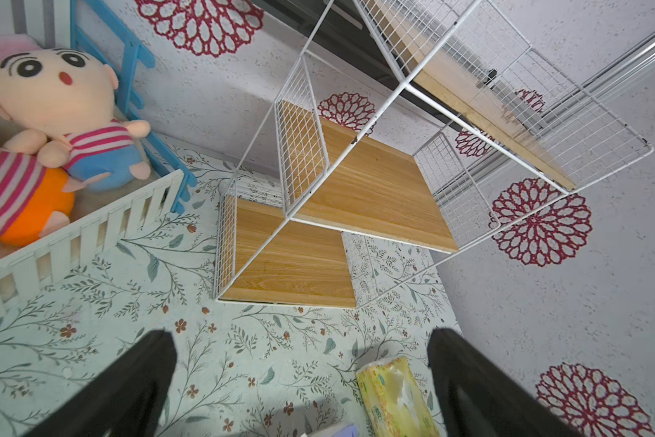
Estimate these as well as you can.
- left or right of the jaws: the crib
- left
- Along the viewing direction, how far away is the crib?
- 0.275 m
